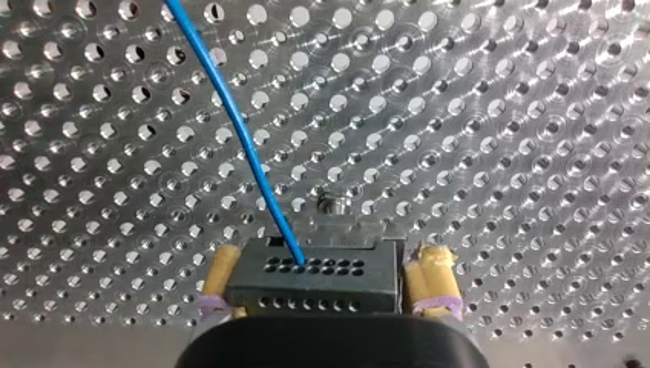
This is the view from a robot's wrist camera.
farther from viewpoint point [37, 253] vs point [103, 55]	point [37, 253]
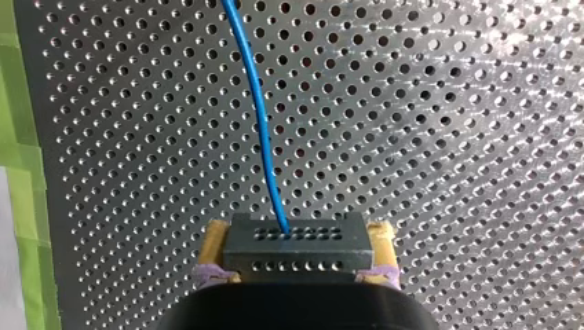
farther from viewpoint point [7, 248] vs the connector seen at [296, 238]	point [7, 248]
